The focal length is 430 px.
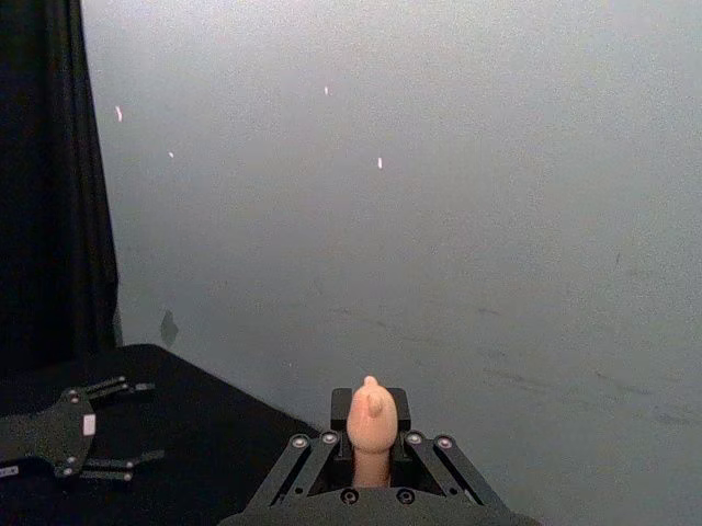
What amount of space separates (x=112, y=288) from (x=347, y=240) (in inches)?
26.34

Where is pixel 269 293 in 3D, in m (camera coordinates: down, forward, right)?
(0.043, 0.623, -0.114)

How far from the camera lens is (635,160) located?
1.071 ft

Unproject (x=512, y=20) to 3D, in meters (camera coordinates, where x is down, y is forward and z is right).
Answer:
(-0.209, 0.367, 0.141)

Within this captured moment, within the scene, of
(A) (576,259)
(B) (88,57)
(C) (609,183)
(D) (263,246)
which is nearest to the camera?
(C) (609,183)

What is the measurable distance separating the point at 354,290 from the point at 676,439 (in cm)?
32.8

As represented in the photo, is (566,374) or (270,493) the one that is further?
(566,374)

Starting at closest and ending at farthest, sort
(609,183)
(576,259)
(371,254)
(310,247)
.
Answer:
(609,183) < (576,259) < (371,254) < (310,247)

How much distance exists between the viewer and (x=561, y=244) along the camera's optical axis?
0.37m

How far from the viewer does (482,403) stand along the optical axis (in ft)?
1.44

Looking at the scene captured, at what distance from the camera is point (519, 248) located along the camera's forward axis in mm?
392

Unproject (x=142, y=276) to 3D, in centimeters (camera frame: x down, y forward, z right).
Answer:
(2.7, 86.0, -41.3)

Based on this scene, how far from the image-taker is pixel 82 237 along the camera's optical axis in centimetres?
88.2

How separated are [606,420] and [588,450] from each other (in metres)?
0.04

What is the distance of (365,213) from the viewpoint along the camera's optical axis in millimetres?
494

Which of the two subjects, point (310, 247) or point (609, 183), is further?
point (310, 247)

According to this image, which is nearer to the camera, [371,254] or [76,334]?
[371,254]

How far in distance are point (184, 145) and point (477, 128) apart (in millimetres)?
497

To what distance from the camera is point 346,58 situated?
18.92 inches

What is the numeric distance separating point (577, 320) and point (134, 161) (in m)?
0.79

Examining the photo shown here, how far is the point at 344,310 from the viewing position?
536 mm

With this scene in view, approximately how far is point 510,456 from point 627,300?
0.633 feet

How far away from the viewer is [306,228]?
21.89 inches
